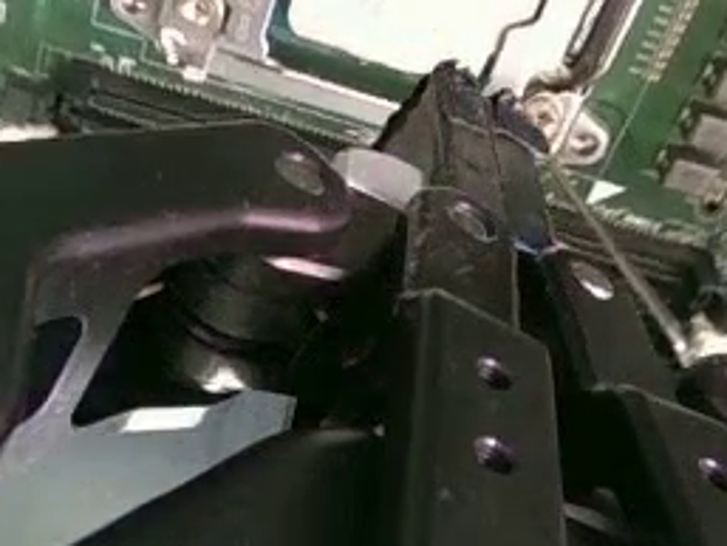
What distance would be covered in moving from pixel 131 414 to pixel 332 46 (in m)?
0.12

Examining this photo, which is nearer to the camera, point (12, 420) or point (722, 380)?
point (12, 420)

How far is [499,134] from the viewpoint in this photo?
0.493 ft

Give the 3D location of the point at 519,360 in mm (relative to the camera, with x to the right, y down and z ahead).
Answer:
(13, 7, 95)

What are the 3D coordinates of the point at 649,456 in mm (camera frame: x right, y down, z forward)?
(24, 15, 93)

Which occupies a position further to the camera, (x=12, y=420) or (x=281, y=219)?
(x=281, y=219)

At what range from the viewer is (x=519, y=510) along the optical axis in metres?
0.08

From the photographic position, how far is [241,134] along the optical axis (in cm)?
11.1

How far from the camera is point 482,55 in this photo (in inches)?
8.25

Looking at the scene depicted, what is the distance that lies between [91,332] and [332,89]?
0.441 feet

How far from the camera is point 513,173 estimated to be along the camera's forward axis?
0.466 feet

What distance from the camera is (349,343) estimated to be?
11.2 cm

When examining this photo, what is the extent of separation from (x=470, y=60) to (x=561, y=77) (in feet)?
0.06

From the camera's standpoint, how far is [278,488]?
0.08 meters

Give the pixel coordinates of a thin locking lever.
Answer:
[615,275]

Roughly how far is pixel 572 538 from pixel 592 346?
0.03m

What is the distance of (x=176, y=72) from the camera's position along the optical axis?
0.22 meters
